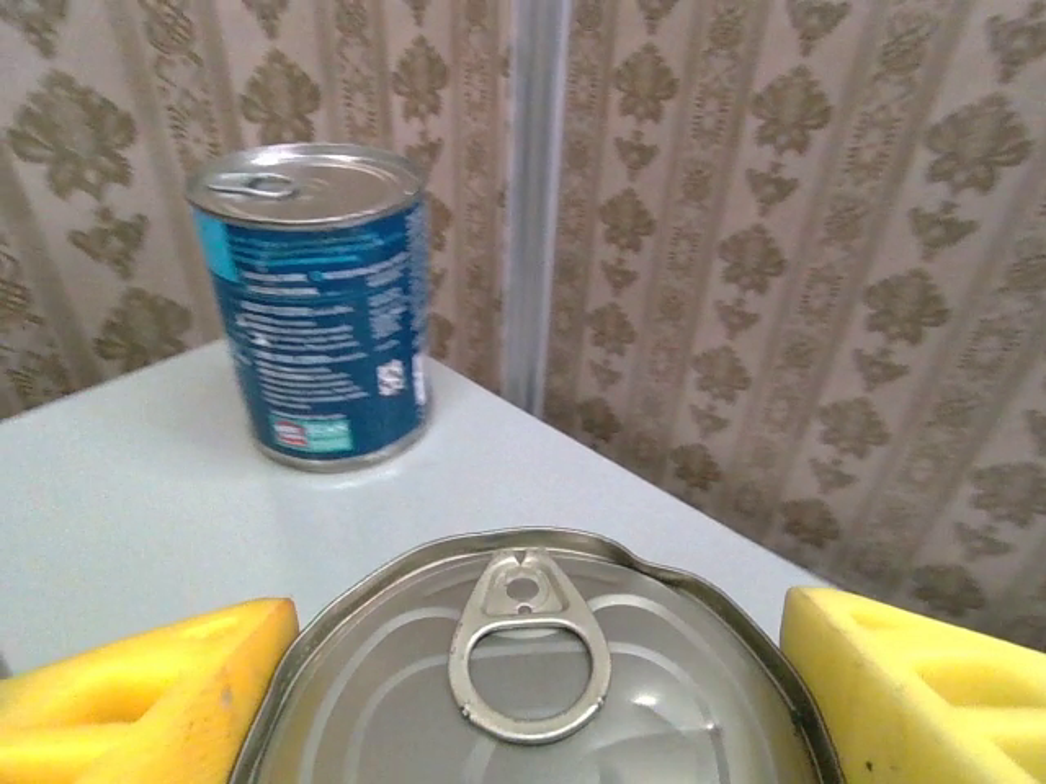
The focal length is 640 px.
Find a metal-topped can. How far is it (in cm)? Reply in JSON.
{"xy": [314, 232], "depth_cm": 20.8}
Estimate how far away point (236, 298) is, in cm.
22.4
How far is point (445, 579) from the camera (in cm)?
9.9
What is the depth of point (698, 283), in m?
0.661
